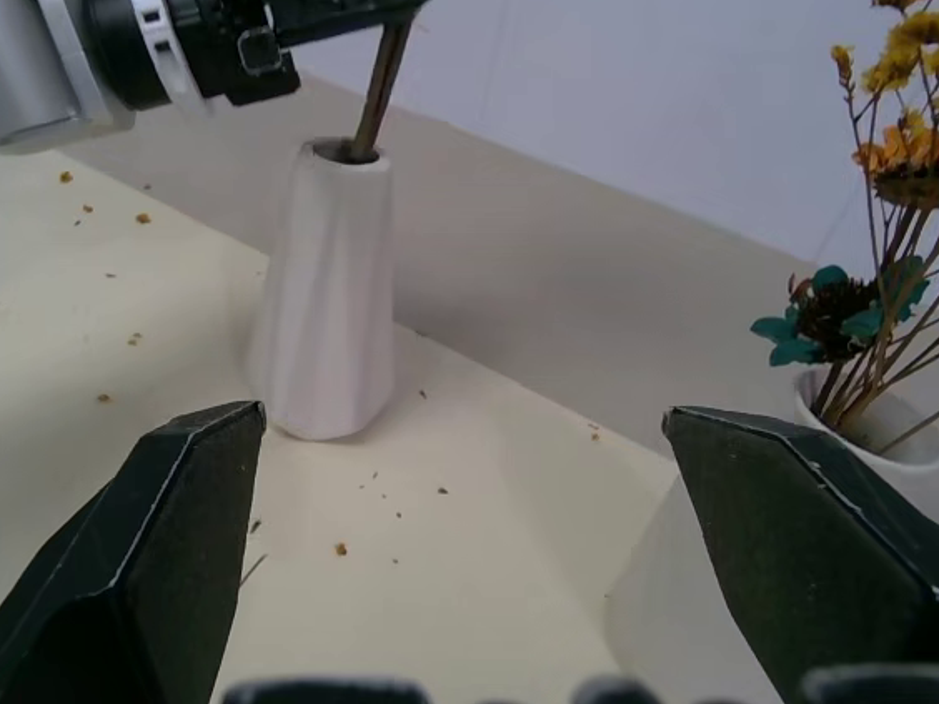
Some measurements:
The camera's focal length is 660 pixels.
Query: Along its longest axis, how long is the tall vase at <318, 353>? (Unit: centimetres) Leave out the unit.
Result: 15.0
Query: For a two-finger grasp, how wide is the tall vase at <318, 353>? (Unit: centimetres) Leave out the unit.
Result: 6.1
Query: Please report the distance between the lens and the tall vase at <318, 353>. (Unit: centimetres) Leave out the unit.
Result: 31.9
